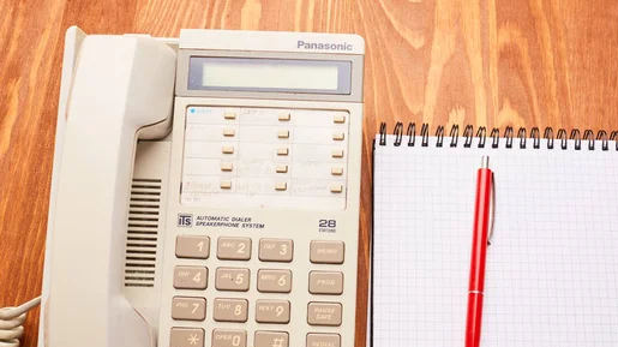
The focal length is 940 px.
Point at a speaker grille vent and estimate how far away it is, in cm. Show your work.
Location: (143, 233)
Endpoints: (138, 286), (147, 179)
Apparent size = √((147 - 138)² + (286 - 179)²) = 107 px
Physical size ≈ 6.0 cm
Distance from the camera = focal length × physical size / apparent size = 940 × 6.0 / 107 = 52.7 cm
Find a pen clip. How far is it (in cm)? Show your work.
Location: (491, 208)
Endpoints: (490, 244), (493, 172)
Apparent size = √((493 - 490)² + (244 - 172)²) = 72 px
Physical size ≈ 4.4 cm
Distance from the camera = focal length × physical size / apparent size = 940 × 4.4 / 72 = 57.4 cm
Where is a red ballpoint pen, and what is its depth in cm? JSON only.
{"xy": [478, 264], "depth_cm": 56.0}
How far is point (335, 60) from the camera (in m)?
0.541
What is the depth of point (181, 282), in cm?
51.6
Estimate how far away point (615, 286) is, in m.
0.571
